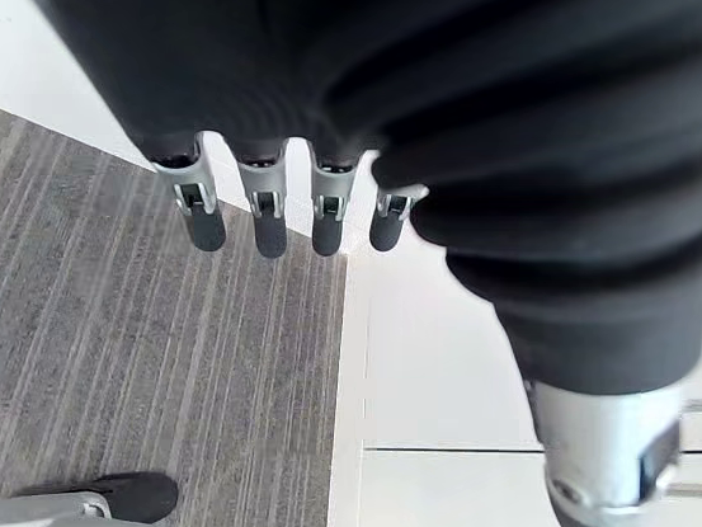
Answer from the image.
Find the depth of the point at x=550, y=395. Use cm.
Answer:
Roughly 7.5 cm.
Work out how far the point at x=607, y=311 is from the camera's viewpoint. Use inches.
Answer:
Approximately 2.3 in.
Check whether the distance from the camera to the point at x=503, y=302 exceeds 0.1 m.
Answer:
Nope.
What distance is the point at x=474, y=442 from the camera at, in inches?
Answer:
I'd estimate 17.8 in.
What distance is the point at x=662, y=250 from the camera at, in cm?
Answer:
Close to 5.6 cm.
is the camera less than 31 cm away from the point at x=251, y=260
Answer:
Nope.
